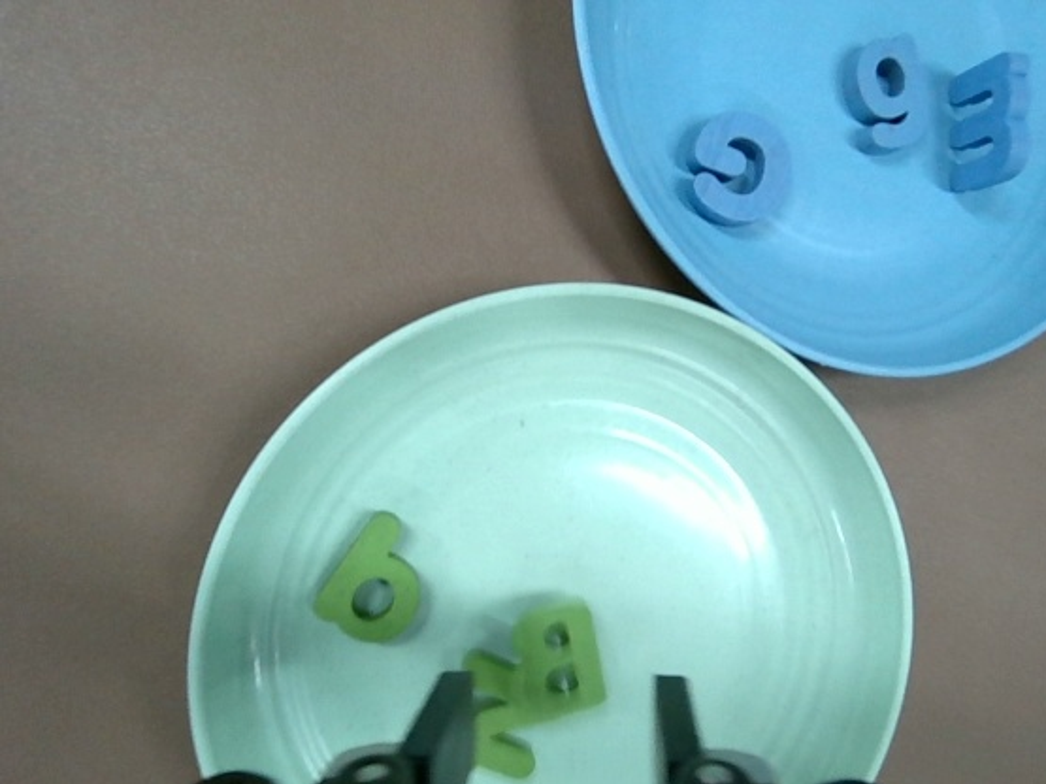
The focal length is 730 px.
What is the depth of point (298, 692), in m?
0.19
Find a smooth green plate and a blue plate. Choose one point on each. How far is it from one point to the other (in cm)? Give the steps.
Smooth green plate: pixel (613, 447), depth ≈ 21.6 cm
Blue plate: pixel (881, 272), depth ≈ 23.5 cm
Offset across the image ≈ 10.4 cm
Depth offset = 23.5 - 21.6 = 1.9 cm
Straight-line distance = sqrt(offset across the image^2 + depth offset^2) = sqrt(10.4^2 + 1.9^2) = 10.6 cm
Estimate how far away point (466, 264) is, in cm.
20.5
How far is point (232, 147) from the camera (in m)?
0.19
